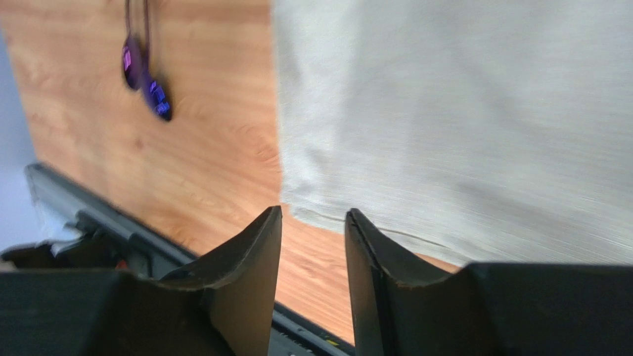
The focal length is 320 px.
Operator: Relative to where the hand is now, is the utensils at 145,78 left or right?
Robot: The utensils at 145,78? left.
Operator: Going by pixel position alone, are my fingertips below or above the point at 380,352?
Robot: The fingertips appear above the point at 380,352 in the image.
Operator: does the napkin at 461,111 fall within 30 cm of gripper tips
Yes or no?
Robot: Yes
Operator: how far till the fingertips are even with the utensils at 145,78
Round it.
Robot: 20 cm from the fingertips.
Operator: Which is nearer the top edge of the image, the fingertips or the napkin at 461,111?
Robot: The napkin at 461,111 is nearer the top of the image than the fingertips.
